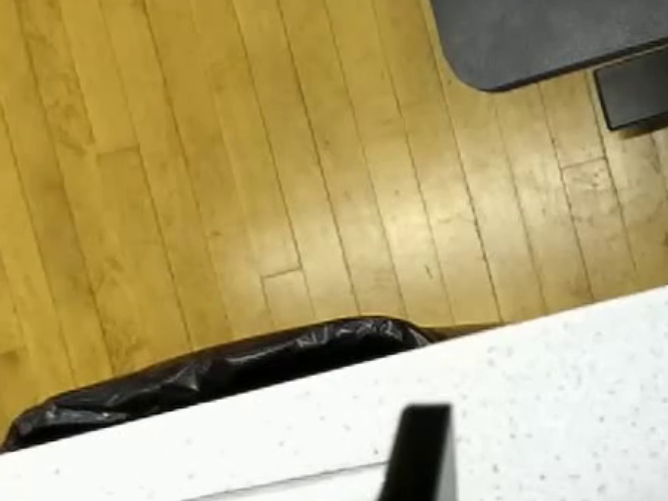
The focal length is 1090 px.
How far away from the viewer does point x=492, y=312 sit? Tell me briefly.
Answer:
Around 1.35 metres.
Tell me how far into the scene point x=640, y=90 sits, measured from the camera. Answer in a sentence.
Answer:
It's 1.21 metres away.
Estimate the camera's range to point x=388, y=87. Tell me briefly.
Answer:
Depth: 1.40 metres.
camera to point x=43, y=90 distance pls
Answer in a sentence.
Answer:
It's 1.58 metres away.
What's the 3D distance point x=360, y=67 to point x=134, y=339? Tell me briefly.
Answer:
0.48 metres
